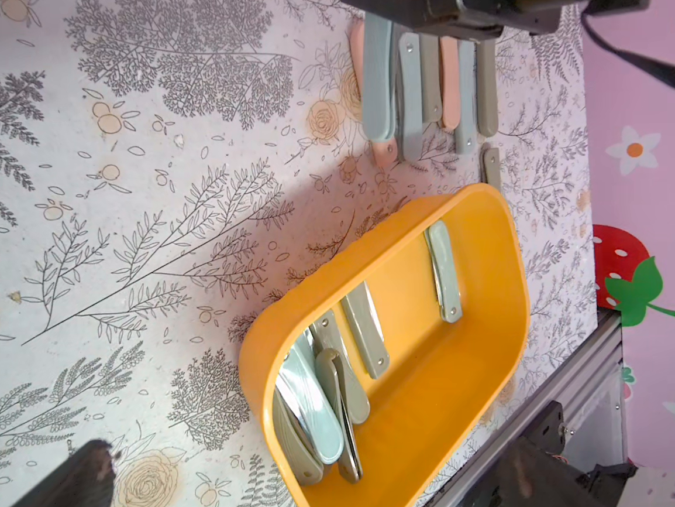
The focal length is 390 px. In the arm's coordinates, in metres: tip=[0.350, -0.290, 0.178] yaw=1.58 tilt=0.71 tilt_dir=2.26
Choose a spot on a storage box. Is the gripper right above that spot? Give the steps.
Storage box: pixel (437, 402)
Going straight down, the gripper lands at: (159, 311)
Gap right in the picture: about 0.211 m
Gap up in the picture: about -0.094 m
Picture right, in the arm's axes = (cos(yaw), sin(yaw)) = (cos(1.58), sin(1.58)) = (-0.009, 1.000)
Picture up, in the arm's axes = (-sin(yaw), cos(yaw)) = (-1.000, -0.009)
Move = gap right * picture right + gap up * picture up = 0.211 * (-0.009, 1.000) + (-0.094) * (-1.000, -0.009) = (0.092, 0.212) m
Target = tip + move = (0.350, -0.290) + (0.092, 0.212) = (0.442, -0.078) m
Length of the move = sqrt(0.092^2 + 0.212^2) = 0.231 m
Lined up (within 0.02 m)? 0.231 >= 0.02, so no
